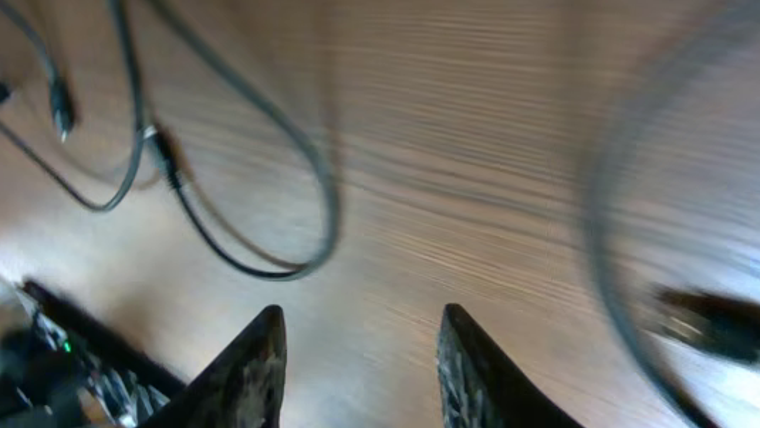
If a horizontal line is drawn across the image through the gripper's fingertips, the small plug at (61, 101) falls above it.
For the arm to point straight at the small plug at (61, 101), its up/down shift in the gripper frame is 3.0cm down.
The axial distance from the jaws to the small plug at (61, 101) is 28.2cm.
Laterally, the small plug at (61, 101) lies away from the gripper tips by 24.0cm to the left.
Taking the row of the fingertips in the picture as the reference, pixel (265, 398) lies below it.
